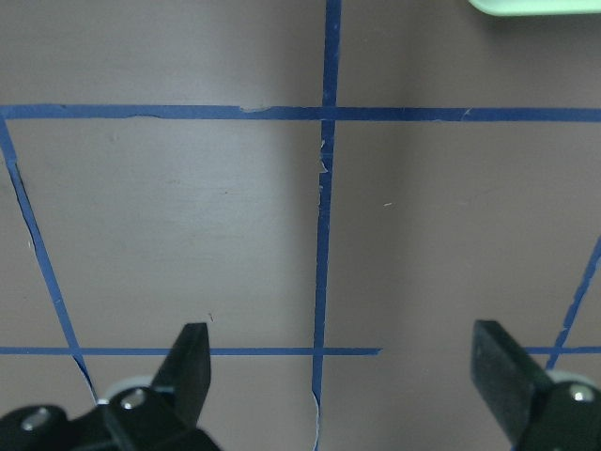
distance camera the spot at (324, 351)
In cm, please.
Somewhere near 43.4 cm.
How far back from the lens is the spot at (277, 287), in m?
Around 0.392 m.
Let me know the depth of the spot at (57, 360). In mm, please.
Approximately 434 mm.
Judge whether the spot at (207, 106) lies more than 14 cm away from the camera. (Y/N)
Y.
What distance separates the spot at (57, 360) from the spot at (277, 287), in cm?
Straight line: 23.8 cm.
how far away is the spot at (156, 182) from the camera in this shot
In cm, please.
Looks like 34.0 cm.
